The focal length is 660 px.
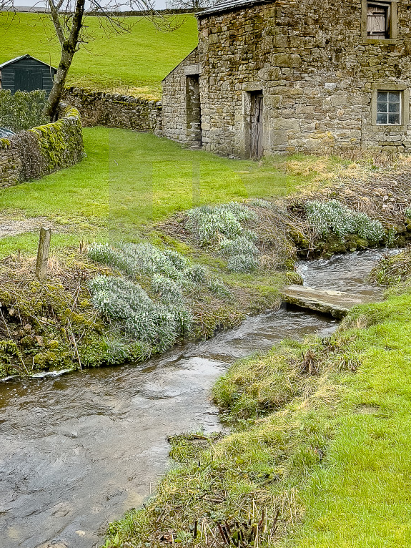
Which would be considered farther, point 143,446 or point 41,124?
point 41,124

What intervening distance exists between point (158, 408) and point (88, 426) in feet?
2.98

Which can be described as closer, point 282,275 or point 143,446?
point 143,446

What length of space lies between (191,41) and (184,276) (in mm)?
53554

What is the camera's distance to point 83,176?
1879 cm

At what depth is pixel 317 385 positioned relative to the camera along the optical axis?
307 inches

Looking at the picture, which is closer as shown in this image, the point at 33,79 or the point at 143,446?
the point at 143,446

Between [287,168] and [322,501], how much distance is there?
14.7m

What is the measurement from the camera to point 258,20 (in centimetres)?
2053

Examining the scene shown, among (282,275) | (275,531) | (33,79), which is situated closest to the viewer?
(275,531)

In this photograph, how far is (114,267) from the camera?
36.3 ft

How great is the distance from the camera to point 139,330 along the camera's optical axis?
10013 mm

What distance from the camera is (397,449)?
6.01m

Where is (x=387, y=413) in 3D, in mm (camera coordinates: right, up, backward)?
(1783, -1356, -6722)

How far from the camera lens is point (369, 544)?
4772mm

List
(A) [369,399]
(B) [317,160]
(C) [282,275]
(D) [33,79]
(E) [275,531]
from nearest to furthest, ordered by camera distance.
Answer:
(E) [275,531]
(A) [369,399]
(C) [282,275]
(B) [317,160]
(D) [33,79]

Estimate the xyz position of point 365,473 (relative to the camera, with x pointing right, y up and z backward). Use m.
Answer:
(1.33, -1.63, -5.71)

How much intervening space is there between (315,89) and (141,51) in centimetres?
3710

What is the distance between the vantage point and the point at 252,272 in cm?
1279

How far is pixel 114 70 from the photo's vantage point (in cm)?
4499

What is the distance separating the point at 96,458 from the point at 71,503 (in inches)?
31.4

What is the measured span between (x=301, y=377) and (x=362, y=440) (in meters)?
2.07

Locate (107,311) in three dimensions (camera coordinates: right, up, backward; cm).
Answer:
(-147, -55, -1004)
